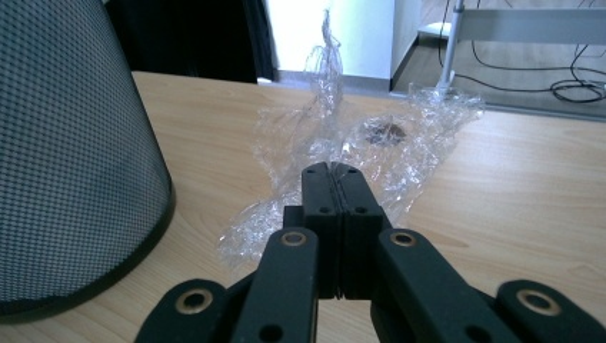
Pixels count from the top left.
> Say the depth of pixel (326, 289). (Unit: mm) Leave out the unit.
86
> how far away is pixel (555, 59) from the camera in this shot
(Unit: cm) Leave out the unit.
180.0
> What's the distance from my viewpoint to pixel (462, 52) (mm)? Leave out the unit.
2031
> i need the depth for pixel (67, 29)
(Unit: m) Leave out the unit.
0.178
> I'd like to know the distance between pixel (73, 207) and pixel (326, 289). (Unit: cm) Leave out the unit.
20.3
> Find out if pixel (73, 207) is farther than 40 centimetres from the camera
No.
